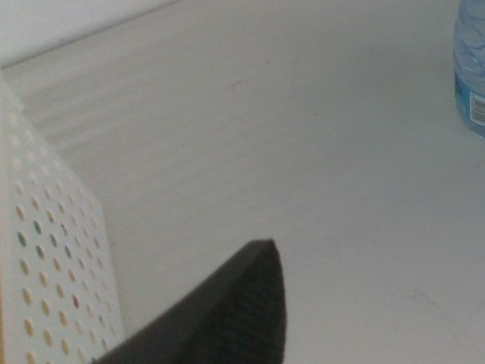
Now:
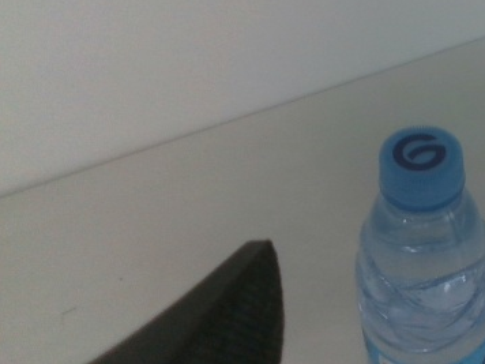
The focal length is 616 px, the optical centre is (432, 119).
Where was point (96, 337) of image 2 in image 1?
[260, 99]
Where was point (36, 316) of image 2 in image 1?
[213, 88]
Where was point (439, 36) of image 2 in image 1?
out of view
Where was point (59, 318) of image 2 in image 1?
[230, 88]
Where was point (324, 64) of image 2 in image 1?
out of view
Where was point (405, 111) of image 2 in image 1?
out of view
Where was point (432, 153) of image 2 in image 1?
out of view
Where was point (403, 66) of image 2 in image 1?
out of view
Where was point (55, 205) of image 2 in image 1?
[202, 13]
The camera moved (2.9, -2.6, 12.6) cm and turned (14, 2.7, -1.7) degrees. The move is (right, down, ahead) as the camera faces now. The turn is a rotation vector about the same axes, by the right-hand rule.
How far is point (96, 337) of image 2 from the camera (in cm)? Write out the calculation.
In image 1: (260, 99)
Lens distortion: small
Without the rotation = (260, 99) rotated by (-14, -2.7, 1.7) degrees = (222, 247)
Shift in x = 222 - 96 = 126 px
Pixels from centre = 222 - 432 = -210 px
Depth = (focal length * move right - pixels from centre * move ahead) / shift = (616 * 2.9 - (-210) * 12.6) / 126 = (1786.4 - (-2646)) / 126 = 4432.4 / 126 = 35.2 cm
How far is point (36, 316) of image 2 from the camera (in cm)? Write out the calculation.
In image 1: (213, 88)
Lens distortion: small
Without the rotation = (213, 88) rotated by (-14, -2.7, 1.7) degrees = (174, 234)
Shift in x = 174 - 36 = 138 px
Pixels from centre = 174 - 432 = -258 px
Depth = (focal length * move right - pixels from centre * move ahead) / shift = (616 * 2.9 - (-258) * 12.6) / 138 = (1786.4 - (-3250.8)) / 138 = 5037.2 / 138 = 36.5 cm
